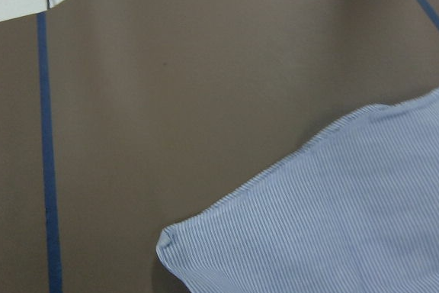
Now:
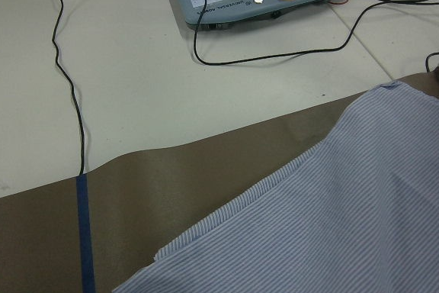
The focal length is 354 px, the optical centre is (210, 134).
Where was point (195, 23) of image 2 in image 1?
out of view
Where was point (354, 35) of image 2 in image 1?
out of view
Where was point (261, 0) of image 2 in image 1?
out of view
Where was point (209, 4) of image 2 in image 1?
out of view
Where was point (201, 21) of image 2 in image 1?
out of view
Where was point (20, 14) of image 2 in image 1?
out of view
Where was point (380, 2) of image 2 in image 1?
out of view
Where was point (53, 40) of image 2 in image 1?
out of view
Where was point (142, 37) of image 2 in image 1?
out of view
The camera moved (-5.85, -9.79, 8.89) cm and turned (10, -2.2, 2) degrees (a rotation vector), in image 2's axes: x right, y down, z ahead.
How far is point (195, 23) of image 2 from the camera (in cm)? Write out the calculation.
In image 1: out of view, so can't triangulate
Depth by eye ≈ 58.2 cm
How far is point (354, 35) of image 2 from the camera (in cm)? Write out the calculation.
In image 1: out of view, so can't triangulate
Depth by eye ≈ 56.2 cm
